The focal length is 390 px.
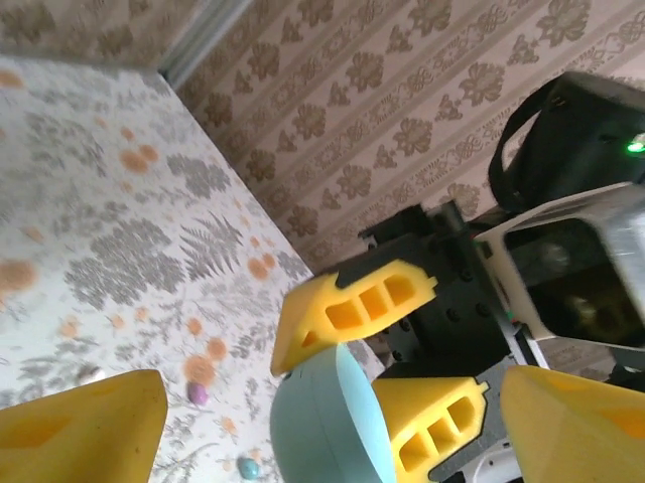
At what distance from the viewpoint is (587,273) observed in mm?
114

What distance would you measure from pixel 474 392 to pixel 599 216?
7.7 centimetres

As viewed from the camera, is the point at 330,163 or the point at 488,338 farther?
the point at 330,163

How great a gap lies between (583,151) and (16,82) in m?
0.590

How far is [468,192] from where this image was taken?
688 mm

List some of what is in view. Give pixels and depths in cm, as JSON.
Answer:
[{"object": "floral table", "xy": [102, 201], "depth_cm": 46.9}]

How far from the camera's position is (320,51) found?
69.4 cm

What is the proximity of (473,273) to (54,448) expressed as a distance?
0.463 feet

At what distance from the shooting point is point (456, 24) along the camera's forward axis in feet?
2.036

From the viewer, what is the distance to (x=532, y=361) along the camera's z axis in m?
0.164

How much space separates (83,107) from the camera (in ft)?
1.741

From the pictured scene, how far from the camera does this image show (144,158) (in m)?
0.568

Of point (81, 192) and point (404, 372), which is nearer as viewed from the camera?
point (404, 372)

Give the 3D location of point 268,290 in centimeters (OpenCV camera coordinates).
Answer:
(-9.1, 7.7, 62.4)

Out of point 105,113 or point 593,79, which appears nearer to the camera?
point 593,79

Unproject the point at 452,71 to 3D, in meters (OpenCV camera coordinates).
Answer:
(0.207, -0.281, 0.642)

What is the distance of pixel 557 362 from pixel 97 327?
76.1 centimetres

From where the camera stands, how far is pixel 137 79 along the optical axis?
662 mm
